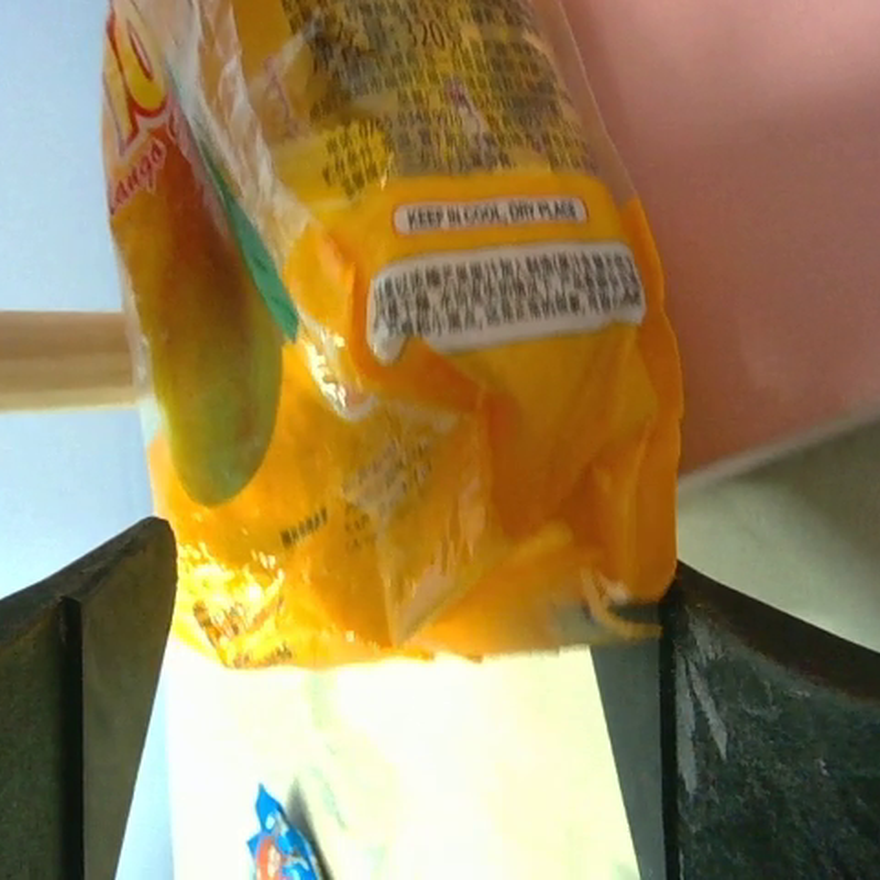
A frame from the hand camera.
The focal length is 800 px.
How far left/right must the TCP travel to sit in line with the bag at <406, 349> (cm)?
0.4 centimetres right.

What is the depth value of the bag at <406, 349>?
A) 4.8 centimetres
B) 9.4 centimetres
B

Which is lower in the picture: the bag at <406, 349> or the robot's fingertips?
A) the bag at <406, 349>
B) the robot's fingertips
B

